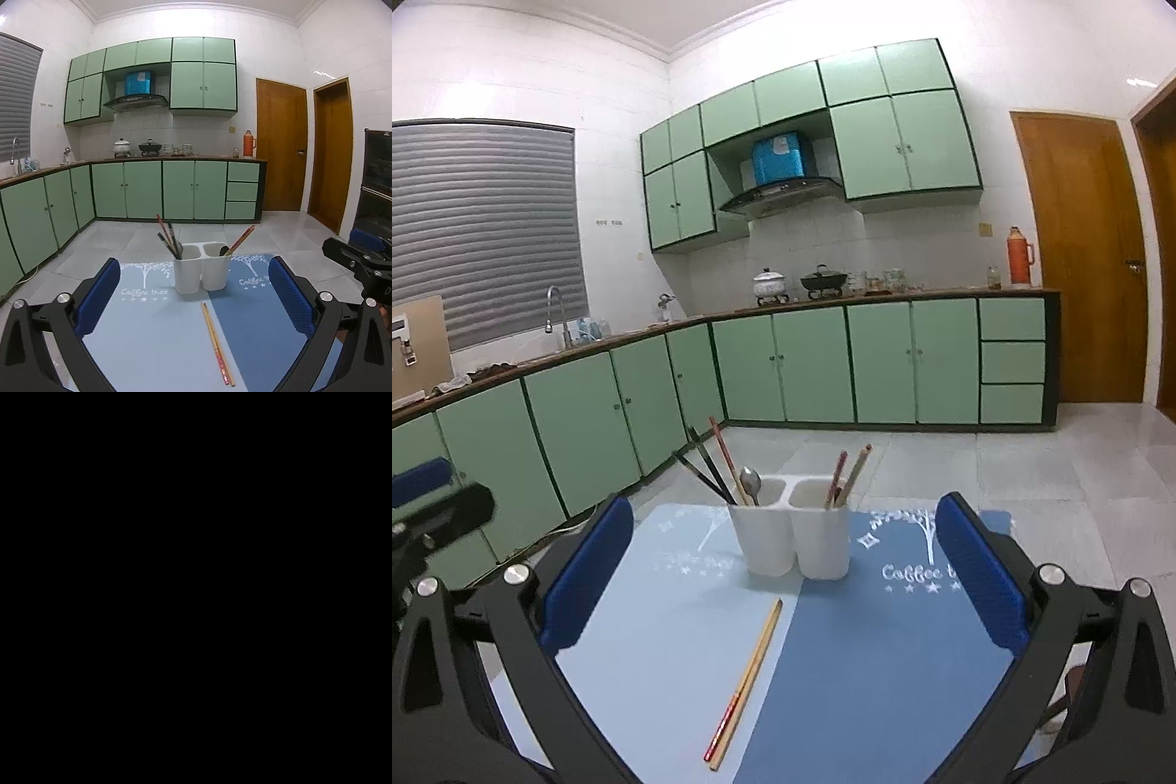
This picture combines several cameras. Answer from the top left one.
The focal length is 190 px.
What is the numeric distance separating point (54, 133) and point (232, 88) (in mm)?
2340

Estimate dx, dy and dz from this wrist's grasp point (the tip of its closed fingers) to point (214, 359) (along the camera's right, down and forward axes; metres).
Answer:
(0.038, 0.278, 0.126)

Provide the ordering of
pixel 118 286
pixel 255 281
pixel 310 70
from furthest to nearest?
pixel 310 70, pixel 255 281, pixel 118 286

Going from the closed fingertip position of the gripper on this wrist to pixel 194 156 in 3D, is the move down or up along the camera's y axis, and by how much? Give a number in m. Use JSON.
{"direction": "up", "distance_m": 0.504}

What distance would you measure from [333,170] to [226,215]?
5.794ft

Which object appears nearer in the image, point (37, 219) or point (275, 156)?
point (37, 219)

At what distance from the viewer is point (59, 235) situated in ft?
4.546

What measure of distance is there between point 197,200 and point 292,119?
1.933 metres

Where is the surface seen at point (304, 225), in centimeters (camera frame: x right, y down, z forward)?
(147.0, 38.0, 217.0)

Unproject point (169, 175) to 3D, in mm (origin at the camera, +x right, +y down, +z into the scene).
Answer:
(-301, -231, 2077)

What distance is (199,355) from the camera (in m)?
0.268

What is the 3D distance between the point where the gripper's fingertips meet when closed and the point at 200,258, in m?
0.320

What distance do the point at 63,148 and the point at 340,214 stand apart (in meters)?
3.824

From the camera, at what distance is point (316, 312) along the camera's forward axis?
5.8 cm

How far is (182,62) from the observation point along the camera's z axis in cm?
181.3

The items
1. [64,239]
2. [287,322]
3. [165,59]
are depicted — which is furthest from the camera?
[165,59]

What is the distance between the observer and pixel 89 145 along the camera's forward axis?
8.119 feet

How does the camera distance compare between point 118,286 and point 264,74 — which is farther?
point 264,74

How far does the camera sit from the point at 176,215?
2.201 m

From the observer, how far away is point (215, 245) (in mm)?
496

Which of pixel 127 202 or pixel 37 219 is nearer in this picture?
pixel 37 219

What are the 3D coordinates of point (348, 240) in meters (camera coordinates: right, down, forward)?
(1.826, 0.493, 1.604)

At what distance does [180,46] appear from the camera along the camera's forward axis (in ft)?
5.735

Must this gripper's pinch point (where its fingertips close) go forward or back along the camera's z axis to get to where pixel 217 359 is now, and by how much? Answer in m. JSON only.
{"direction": "forward", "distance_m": 0.126}

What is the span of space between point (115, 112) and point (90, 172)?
3.262 ft

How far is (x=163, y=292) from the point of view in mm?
453

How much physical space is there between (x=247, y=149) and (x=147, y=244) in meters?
1.577
